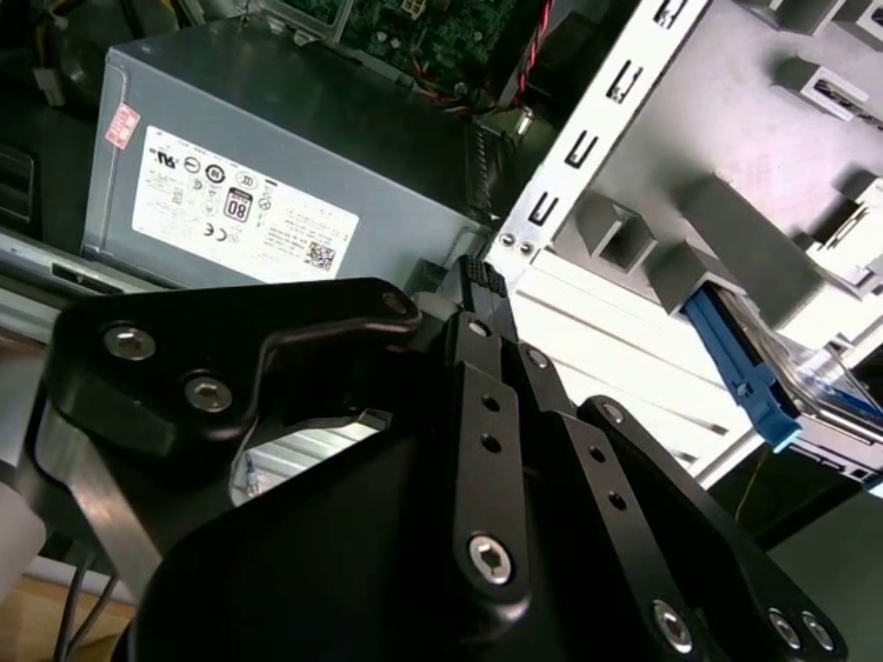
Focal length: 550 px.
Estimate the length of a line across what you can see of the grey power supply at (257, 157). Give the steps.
Real span ≈ 15.1 cm
Edges: (97, 138), (493, 185)
Apparent span = sqrt((493 - 97)^2 + (185 - 138)^2) = 399 px
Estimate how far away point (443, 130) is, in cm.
27.6
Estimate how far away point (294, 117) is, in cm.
19.5
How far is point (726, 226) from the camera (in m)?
0.308
